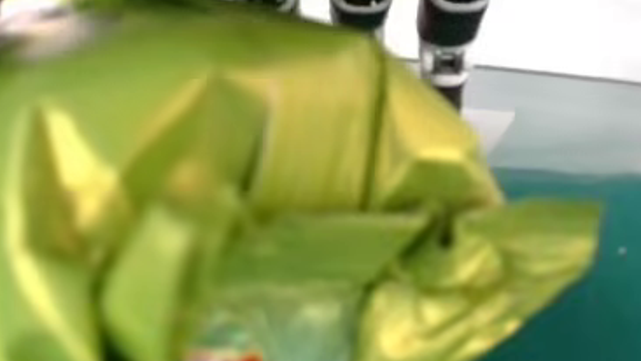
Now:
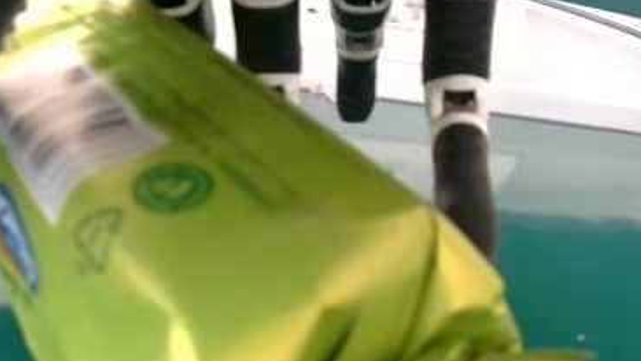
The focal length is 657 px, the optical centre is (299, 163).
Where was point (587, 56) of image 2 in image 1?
[577, 8]
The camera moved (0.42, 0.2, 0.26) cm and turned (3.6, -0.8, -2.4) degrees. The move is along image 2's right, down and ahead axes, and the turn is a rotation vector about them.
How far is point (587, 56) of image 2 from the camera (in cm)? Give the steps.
Same point in image 1: (577, 8)
Lens distortion: too large to triangulate
Depth ≈ 50.3 cm
